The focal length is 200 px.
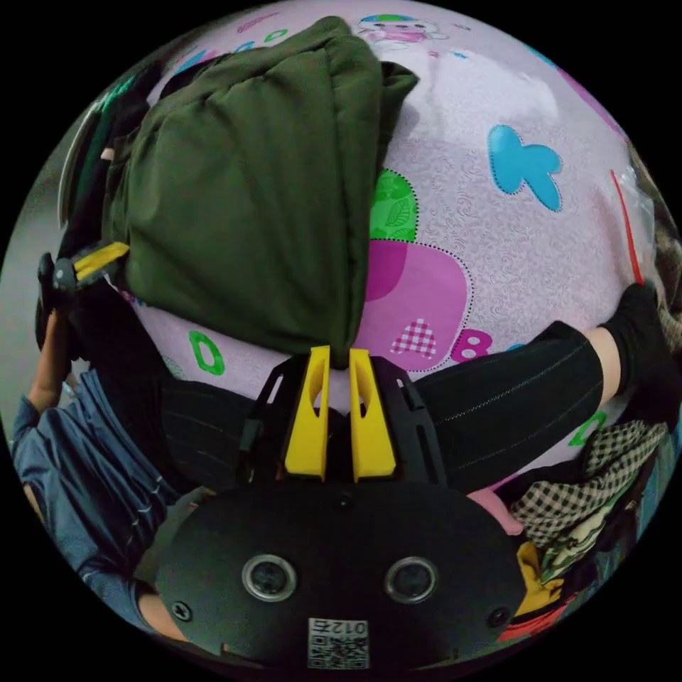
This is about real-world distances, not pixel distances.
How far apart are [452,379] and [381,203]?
14.5 cm

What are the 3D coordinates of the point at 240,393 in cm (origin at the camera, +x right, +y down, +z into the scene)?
(-15.1, 6.7, 26.7)

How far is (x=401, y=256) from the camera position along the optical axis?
13.2 centimetres

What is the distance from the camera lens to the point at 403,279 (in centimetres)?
13.9

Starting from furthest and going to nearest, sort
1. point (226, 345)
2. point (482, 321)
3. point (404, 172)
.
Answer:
point (226, 345), point (482, 321), point (404, 172)

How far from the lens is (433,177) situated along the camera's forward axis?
9.8cm

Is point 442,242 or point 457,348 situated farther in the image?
point 457,348

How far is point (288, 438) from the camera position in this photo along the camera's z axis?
0.067 metres

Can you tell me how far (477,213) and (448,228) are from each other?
26mm

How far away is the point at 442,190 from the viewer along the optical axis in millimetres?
101

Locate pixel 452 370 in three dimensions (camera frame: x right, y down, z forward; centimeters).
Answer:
(9.3, 1.9, 15.2)

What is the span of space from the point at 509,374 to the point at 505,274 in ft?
0.260

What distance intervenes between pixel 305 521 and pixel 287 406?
0.156 ft

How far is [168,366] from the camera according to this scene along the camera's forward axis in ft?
1.052

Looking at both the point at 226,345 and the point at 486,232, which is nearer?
the point at 486,232

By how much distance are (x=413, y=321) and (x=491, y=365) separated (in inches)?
3.02

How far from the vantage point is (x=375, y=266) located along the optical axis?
0.141 metres

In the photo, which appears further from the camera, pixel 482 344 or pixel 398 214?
pixel 482 344

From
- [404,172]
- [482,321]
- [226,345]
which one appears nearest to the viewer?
[404,172]

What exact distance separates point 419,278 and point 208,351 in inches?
10.98

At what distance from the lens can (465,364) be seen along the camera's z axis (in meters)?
0.150

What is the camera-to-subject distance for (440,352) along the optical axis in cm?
15.6

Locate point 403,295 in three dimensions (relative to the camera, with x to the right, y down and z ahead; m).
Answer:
(0.047, -0.040, 0.145)
